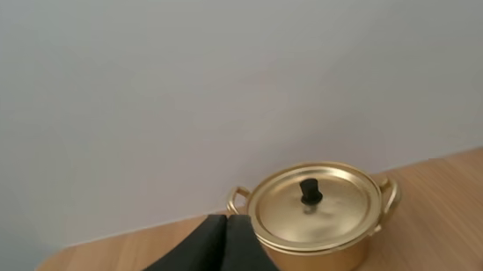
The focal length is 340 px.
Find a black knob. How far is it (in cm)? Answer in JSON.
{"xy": [311, 197], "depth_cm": 41.2}
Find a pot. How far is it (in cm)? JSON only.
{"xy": [317, 214], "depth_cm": 40.1}
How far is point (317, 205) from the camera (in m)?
0.413
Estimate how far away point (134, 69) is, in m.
0.448
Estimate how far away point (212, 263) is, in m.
0.091
